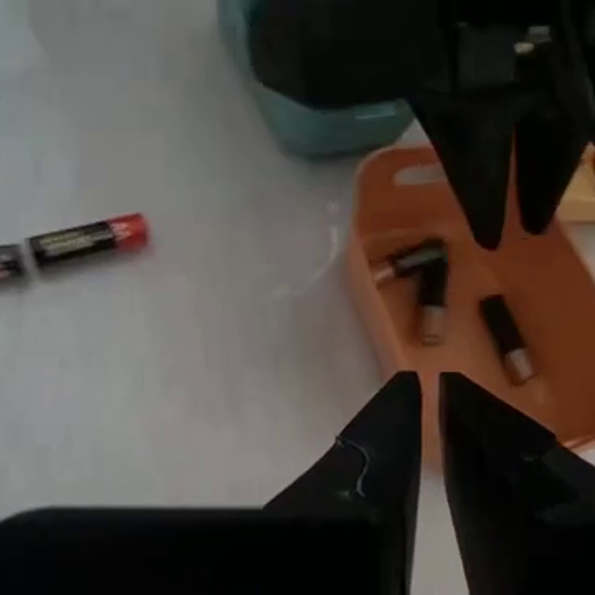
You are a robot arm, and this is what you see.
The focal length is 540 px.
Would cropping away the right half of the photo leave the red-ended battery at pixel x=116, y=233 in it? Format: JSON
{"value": "yes"}
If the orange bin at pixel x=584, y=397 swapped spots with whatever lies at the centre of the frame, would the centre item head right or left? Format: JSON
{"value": "right"}
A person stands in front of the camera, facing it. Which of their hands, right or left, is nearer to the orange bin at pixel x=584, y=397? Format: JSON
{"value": "left"}
